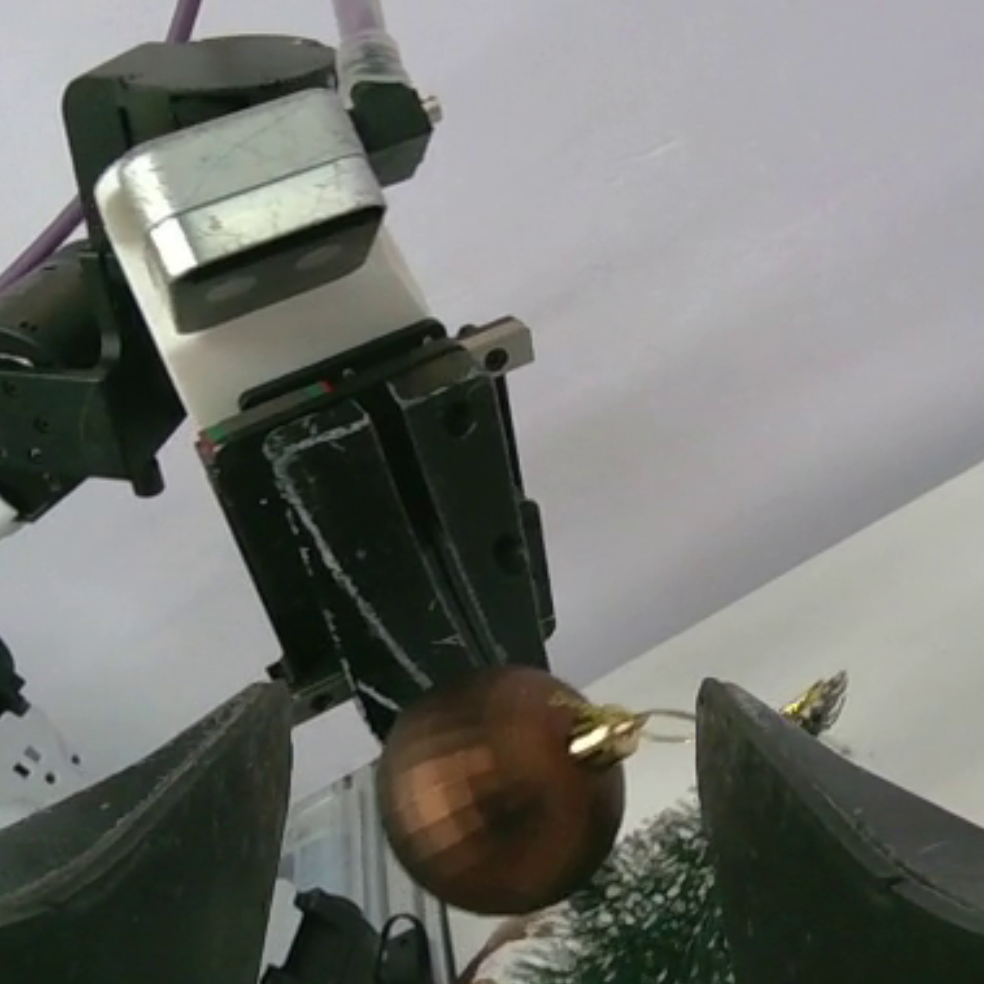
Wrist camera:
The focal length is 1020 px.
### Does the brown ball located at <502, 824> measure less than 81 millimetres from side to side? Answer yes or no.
Yes.

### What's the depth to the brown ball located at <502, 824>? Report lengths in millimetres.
Depth: 183 millimetres.

